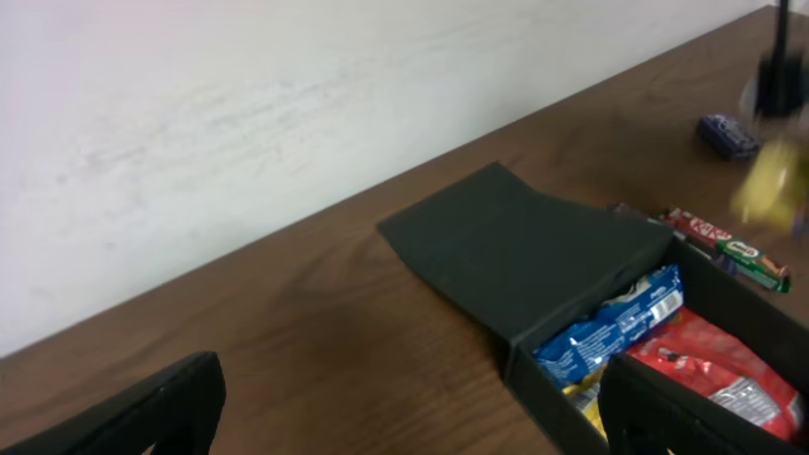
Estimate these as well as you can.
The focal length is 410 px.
To drag a selection box from the center of the blue packet seen at (579, 349) to the center of the lid in top-origin pixel coordinates, would the y displacement be positive or negative? negative
Should someone behind the camera, looking the same way, grab the blue packet seen at (579, 349) with their left or right hand if they want to reach across their body? left
Relative to the lid, is a leftward gripper move in the camera view a move away from or toward it? away from
With y pointing up, when moving the mouse from the blue packet seen at (579, 349) to the lid, is the vertical offset negative or positive? positive
